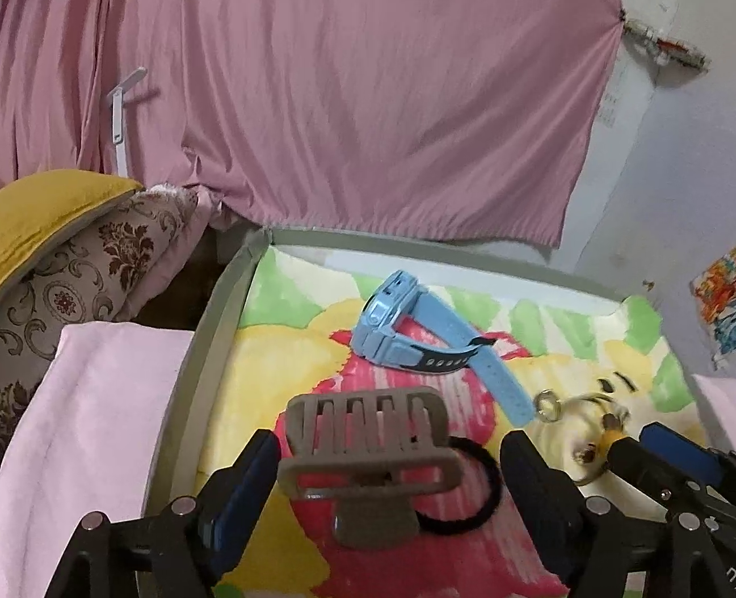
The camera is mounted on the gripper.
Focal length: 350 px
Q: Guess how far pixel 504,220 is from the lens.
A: Close to 1140 millimeters.
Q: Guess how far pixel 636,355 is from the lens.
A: Close to 246 millimeters.
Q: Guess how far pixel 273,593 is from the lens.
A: Close to 82 millimeters.
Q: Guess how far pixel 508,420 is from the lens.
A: Close to 175 millimeters.
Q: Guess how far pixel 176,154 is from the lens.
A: Close to 942 millimeters.
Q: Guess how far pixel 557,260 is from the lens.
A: Close to 1268 millimeters.
